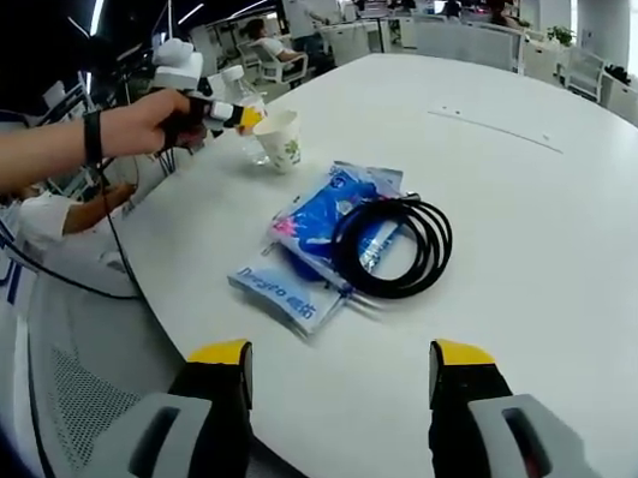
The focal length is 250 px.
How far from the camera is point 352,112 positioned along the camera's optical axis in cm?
48.5

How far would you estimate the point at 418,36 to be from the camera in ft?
2.617

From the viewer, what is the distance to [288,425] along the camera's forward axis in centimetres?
16.8

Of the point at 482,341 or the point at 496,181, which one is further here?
the point at 496,181

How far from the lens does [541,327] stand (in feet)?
0.510

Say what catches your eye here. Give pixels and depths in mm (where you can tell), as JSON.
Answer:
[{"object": "cup", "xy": [280, 139], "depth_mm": 328}, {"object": "packet", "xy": [310, 244], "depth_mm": 233}, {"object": "bottle", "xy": [248, 130], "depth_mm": 354}, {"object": "cable", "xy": [400, 244]}]

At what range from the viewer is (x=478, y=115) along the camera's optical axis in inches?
15.49

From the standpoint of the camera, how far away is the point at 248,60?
12.139ft

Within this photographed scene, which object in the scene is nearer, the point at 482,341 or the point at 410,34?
the point at 482,341

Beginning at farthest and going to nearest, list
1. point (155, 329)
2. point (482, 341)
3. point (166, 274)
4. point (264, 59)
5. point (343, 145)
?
point (264, 59), point (343, 145), point (166, 274), point (155, 329), point (482, 341)

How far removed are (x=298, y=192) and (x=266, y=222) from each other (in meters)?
0.063

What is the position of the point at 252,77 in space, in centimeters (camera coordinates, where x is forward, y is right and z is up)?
(375.9, -121.9, 285.9)

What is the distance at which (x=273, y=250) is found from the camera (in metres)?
0.275

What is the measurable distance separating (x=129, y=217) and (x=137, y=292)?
24.3 centimetres

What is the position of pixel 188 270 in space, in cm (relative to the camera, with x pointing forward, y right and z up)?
(30.4, -17.4, -4.3)

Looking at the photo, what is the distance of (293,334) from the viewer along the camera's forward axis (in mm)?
222

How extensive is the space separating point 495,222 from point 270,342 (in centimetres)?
27.2

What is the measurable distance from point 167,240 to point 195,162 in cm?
24.0
